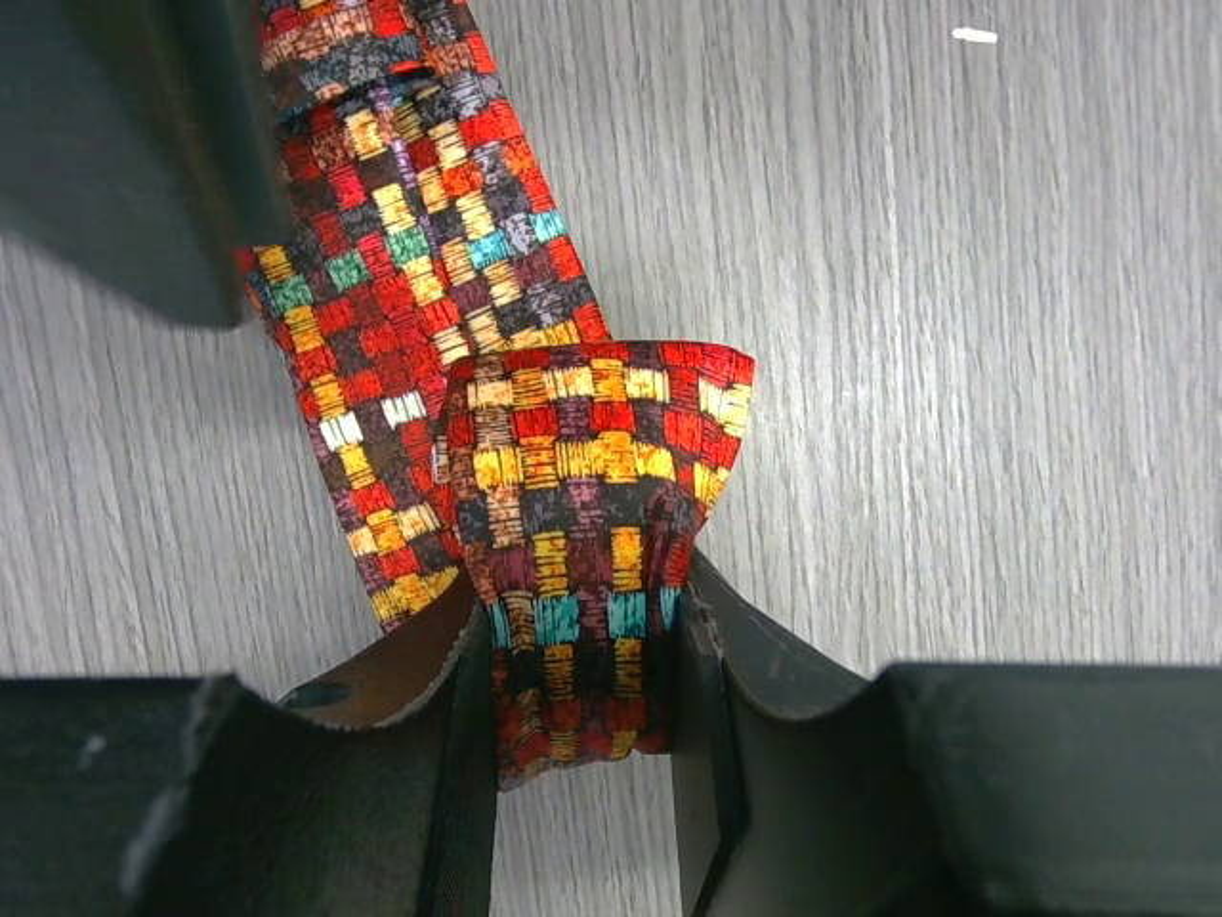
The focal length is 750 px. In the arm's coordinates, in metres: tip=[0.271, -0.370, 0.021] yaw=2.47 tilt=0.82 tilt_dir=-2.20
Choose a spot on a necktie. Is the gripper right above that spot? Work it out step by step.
Necktie: at (569, 482)
Going straight down, the gripper lands at: (595, 554)
Error right in the picture ≈ -0.002 m
Error up in the picture ≈ 0.017 m
Picture right, in the arm's axes = (cos(yaw), sin(yaw)) = (cos(2.47), sin(2.47)) = (-0.783, 0.622)
Picture up, in the arm's axes = (-sin(yaw), cos(yaw)) = (-0.622, -0.783)
Move = error right × picture right + error up × picture up = -0.002 × (-0.783, 0.622) + 0.017 × (-0.622, -0.783) = (-0.009, -0.015) m
Target = tip + move = (0.271, -0.370) + (-0.009, -0.015) = (0.262, -0.385) m
Distance to move = √((-0.009)² + (-0.015)²) = 0.017 m
Lined up (within 0.02 m)? 0.017 < 0.02, so yes
